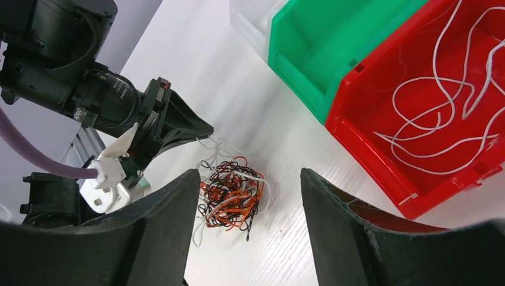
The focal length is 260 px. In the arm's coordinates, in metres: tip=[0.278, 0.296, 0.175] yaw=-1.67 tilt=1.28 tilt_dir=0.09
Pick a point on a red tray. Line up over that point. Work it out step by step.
Red tray: at (363, 114)
Spot straight below the gripper: (329, 202)
Offset right in the picture ≈ 0.050 m
Offset up in the picture ≈ 0.085 m
Picture right, in the arm's axes = (cos(yaw), sin(yaw)) = (cos(-1.67), sin(-1.67)) = (-0.099, -0.995)
Picture up, in the arm's axes = (-sin(yaw), cos(yaw)) = (0.995, -0.099)
Move = offset right × picture right + offset up × picture up = 0.050 × (-0.099, -0.995) + 0.085 × (0.995, -0.099) = (0.080, -0.058) m
New position = tip + move = (0.278, 0.296) + (0.080, -0.058) = (0.358, 0.238) m
Distance to move = √(0.080² + (-0.058)²) = 0.099 m
Lined up already (within 0.02 m)? 0.099 ≥ 0.02, so no
